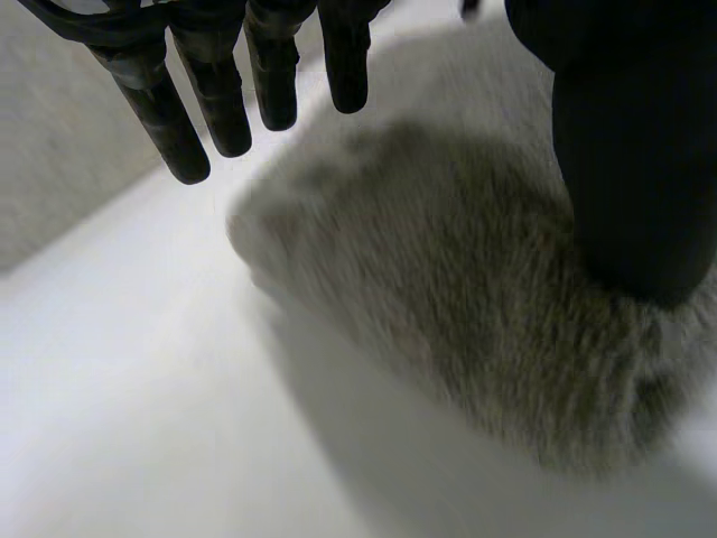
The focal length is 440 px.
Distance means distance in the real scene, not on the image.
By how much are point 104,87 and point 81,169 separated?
0.380 ft

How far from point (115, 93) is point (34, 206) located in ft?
0.63

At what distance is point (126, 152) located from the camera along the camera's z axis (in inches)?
24.47

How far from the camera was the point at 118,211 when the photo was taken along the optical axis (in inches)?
20.80

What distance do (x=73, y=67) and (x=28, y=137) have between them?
0.11 meters

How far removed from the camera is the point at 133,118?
24.05 inches

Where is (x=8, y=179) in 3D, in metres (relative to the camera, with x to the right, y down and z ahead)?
(-0.460, -0.122, 0.571)

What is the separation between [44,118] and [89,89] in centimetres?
6.7

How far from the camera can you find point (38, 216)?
23.65 inches

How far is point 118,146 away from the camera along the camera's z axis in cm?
61.4

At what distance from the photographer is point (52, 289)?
409 millimetres

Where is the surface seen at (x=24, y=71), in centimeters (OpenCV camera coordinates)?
(-41.4, -24.9, 53.9)

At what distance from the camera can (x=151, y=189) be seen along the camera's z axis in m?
0.53

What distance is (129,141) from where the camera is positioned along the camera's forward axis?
0.62 metres

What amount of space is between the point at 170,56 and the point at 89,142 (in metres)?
0.16

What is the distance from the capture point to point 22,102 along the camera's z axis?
1.802 feet

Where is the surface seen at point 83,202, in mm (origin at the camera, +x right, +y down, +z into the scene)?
(-392, -100, 619)
